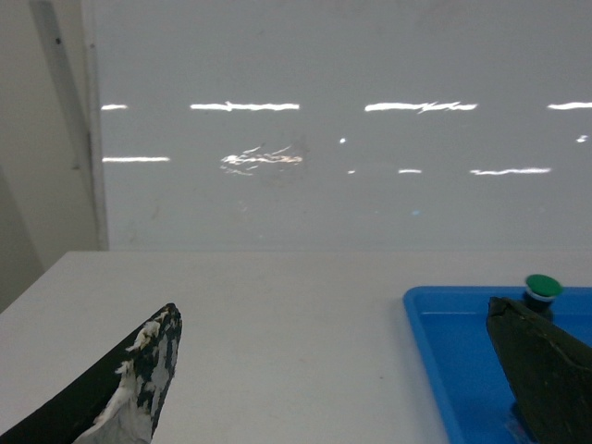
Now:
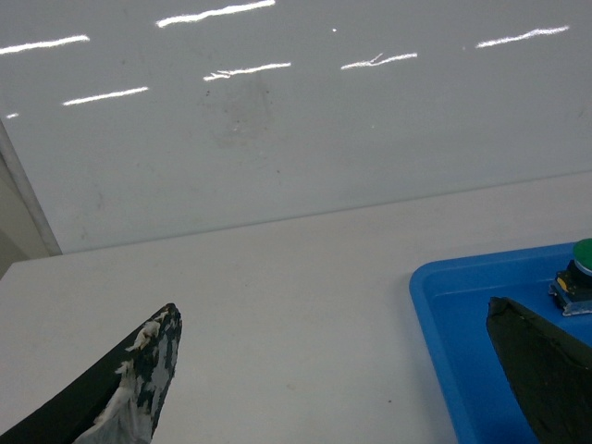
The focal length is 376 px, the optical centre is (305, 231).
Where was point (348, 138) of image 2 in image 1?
[363, 195]
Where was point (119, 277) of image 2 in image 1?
[160, 273]
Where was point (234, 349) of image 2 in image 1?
[257, 333]
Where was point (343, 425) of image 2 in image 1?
[344, 392]
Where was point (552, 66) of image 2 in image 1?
[519, 166]
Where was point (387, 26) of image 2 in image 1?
[402, 119]
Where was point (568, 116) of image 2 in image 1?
[531, 205]
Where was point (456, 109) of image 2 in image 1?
[447, 186]
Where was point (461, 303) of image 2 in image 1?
[442, 321]
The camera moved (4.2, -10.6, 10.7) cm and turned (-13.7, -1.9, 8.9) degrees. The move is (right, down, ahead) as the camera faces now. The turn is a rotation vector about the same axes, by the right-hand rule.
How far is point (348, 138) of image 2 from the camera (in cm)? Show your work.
In image 1: (363, 195)
Lens distortion: small
Without the rotation = (363, 195) rotated by (13.7, 1.9, -8.9) degrees = (366, 90)
Parallax in y = 90 − 138 = -48 px
Pixels from centre = 90 − 231 = -141 px
Depth = (focal length × move down − pixels from centre × move ahead) ÷ parallax = (376 × (-10.6) − (-141) × 10.7) ÷ (-48) = (-3985.6 − (-1508.7)) ÷ (-48) = -2476.9 ÷ (-48) = 51.6 cm
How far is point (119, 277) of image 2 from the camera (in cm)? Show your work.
In image 1: (160, 273)
Lens distortion: small
Without the rotation = (160, 273) rotated by (13.7, 1.9, -8.9) degrees = (176, 204)
Parallax in y = 204 − 277 = -73 px
Pixels from centre = 204 − 231 = -27 px
Depth = (focal length × move down − pixels from centre × move ahead) ÷ parallax = (376 × (-10.6) − (-27) × 10.7) ÷ (-73) = (-3985.6 − (-288.9)) ÷ (-73) = -3696.7 ÷ (-73) = 50.6 cm
